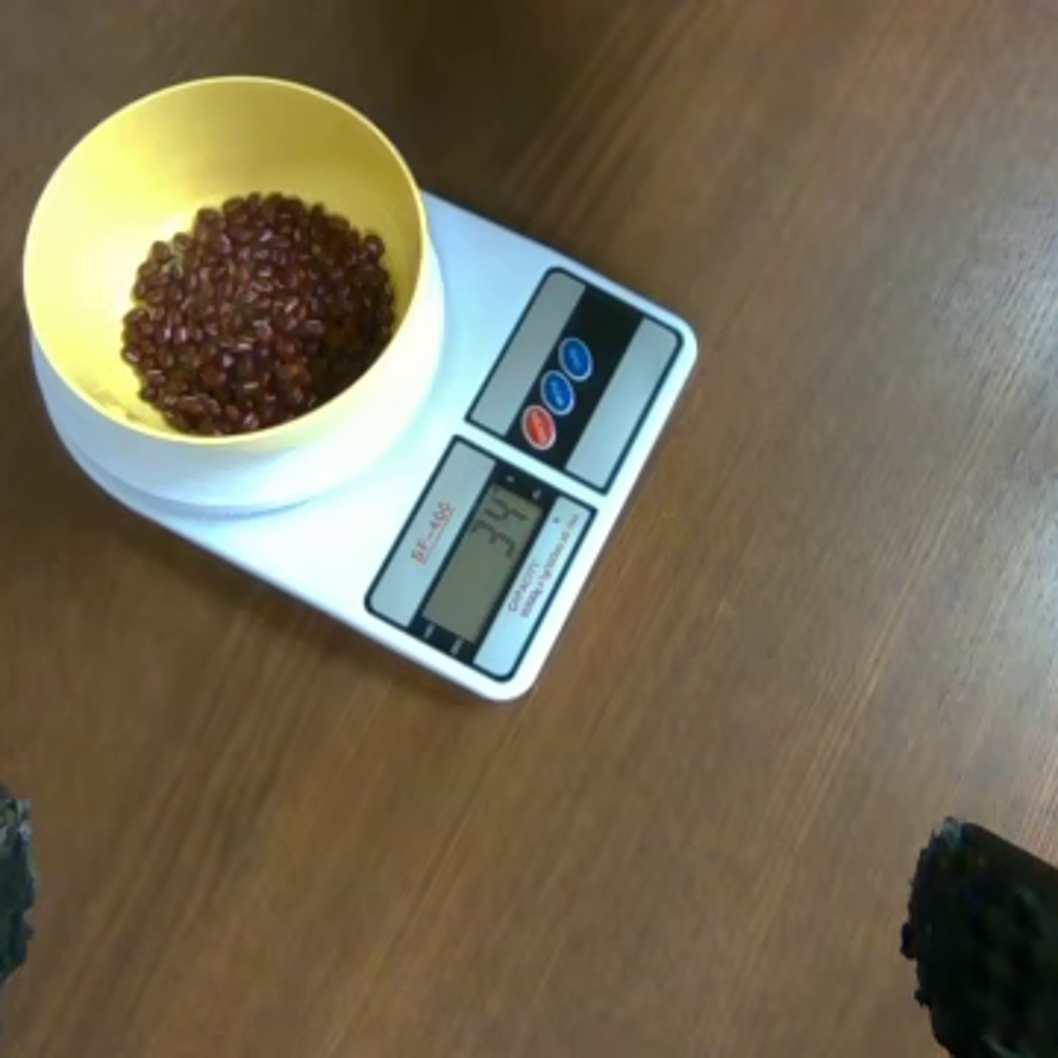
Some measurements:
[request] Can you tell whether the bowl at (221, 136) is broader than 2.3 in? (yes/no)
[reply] yes
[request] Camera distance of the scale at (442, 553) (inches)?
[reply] about 12.7 in
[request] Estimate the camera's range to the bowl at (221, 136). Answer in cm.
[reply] about 31.0 cm
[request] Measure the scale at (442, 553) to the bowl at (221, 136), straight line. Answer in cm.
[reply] about 15.5 cm
